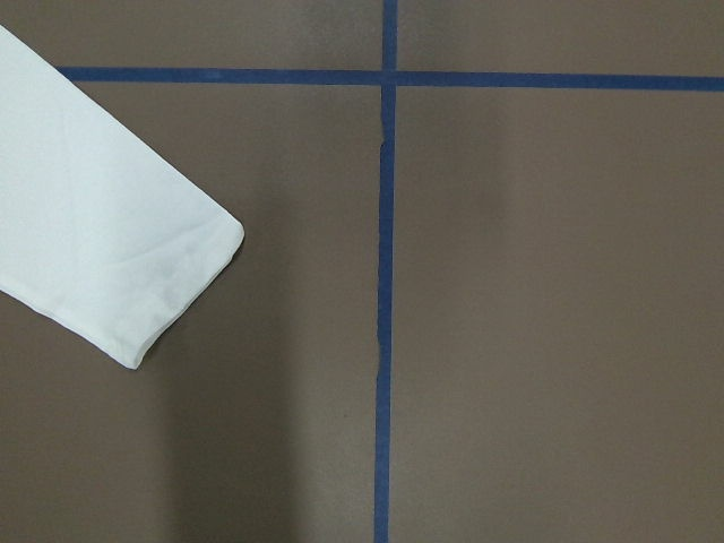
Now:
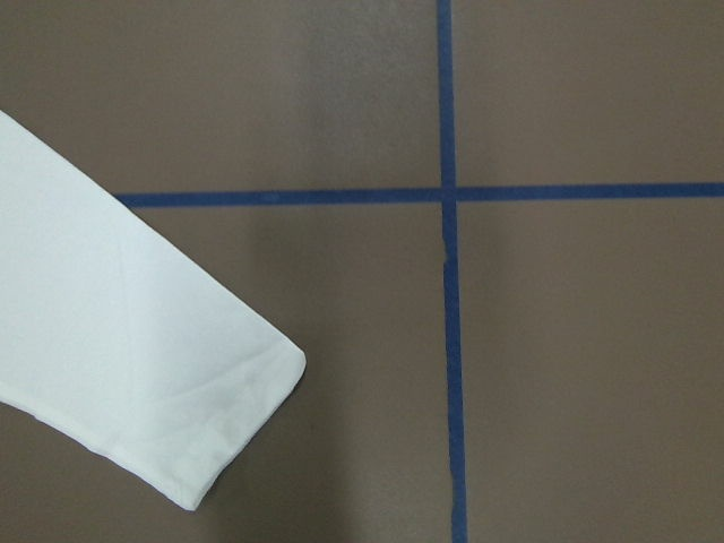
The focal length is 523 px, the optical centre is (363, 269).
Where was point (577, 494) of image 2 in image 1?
[493, 364]
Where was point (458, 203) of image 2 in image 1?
[398, 86]
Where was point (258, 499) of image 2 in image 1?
[196, 361]
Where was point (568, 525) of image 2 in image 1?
[483, 391]
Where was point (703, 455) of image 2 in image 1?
[612, 332]
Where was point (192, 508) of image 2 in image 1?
[134, 366]
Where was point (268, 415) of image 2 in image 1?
[207, 283]
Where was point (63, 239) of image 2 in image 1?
[9, 108]
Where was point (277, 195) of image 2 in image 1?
[220, 72]
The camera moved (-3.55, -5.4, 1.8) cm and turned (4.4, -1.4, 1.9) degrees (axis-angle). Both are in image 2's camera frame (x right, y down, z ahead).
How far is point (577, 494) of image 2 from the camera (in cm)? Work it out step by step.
In image 1: (493, 364)
Lens distortion: small
Corrected for the turn = (493, 364) rotated by (-4.4, 1.4, -1.9) degrees = (513, 402)
Parallax in y = 402 − 494 = -92 px
Pixels from centre = 402 − 269 = 133 px
Depth = (focal length × move down − pixels from centre × move ahead) ÷ parallax = (523 × (-5.4) − 133 × 1.8) ÷ (-92) = (-2824.2 − 239.4) ÷ (-92) = -3063.6 ÷ (-92) = 33.3 cm
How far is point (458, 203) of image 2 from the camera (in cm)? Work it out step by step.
In image 1: (398, 86)
Lens distortion: small
Corrected for the turn = (398, 86) rotated by (-4.4, 1.4, -1.9) degrees = (405, 128)
Parallax in y = 128 − 203 = -75 px
Pixels from centre = 128 − 269 = -141 px
Depth = (focal length × move down − pixels from centre × move ahead) ÷ parallax = (523 × (-5.4) − (-141) × 1.8) ÷ (-75) = (-2824.2 − (-253.8)) ÷ (-75) = -2570.4 ÷ (-75) = 34.3 cm
